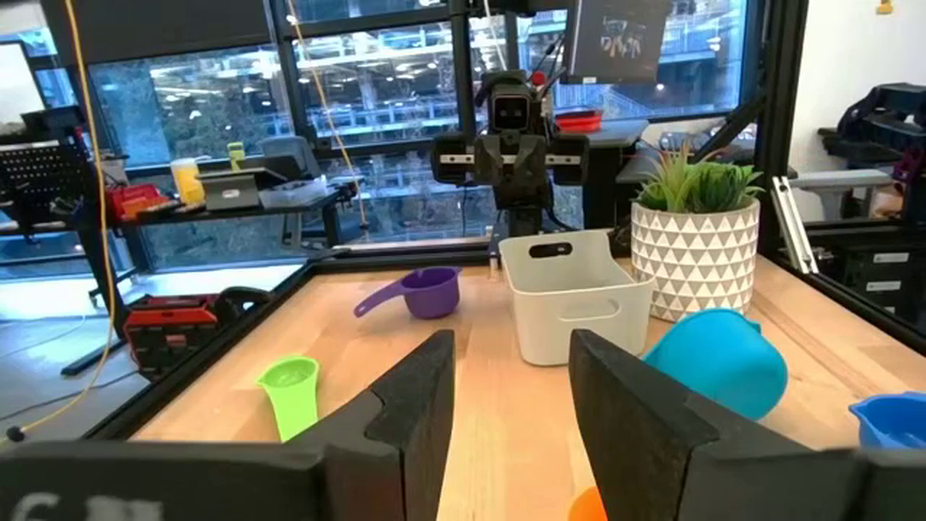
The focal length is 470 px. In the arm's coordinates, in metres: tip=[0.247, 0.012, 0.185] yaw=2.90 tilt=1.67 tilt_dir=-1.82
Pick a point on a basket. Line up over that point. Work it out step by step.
Basket: at (576, 294)
Spot straight below the gripper: below the image
Gap right in the image ≈ 0.082 m
Gap up in the image ≈ 0.303 m
Image right, in the arm's axes = (cos(yaw), sin(yaw)) = (cos(2.90), sin(2.90)) = (-0.971, 0.239)
Image up, in the arm's axes = (-sin(yaw), cos(yaw)) = (-0.239, -0.971)
Move = gap right × image right + gap up × image up = 0.082 × (-0.971, 0.239) + 0.303 × (-0.239, -0.971) = (-0.152, -0.275) m
New position = tip + move = (0.247, 0.012) + (-0.152, -0.275) = (0.095, -0.263) m
Length of the move = √((-0.152)² + (-0.275)²) = 0.314 m
Lined up before moving (within 0.02 m)? 0.314 ≥ 0.02, so no
